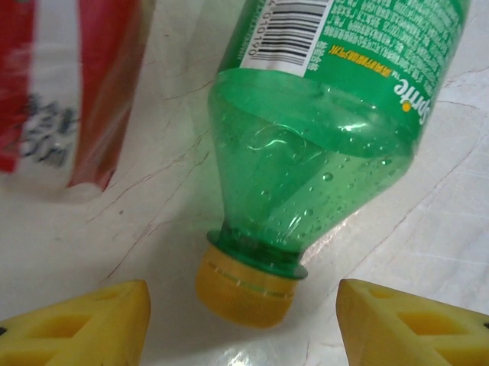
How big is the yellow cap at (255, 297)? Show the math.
True size ≈ 2.7 cm
Endpoints: (198, 273), (287, 310)
Apparent size = √((287 − 198)² + (310 − 273)²) = 96 px
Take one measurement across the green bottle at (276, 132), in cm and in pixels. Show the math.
True size ≈ 5.3 cm
Endpoints: (209, 106), (398, 179)
Apparent size = √((398 − 209)² + (179 − 106)²) = 203 px
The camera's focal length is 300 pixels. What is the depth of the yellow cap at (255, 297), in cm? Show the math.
Distance from the camera = focal length × true size ÷ apparent size = 300 × 2.7 ÷ 96 = 8.4 cm
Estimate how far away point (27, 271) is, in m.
0.097
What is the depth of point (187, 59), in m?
0.111
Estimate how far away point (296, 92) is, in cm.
6.4
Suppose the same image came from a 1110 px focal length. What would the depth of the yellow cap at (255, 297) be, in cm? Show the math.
Distance from the camera = focal length × true size ÷ apparent size = 1110 × 2.7 ÷ 96 = 31.2 cm
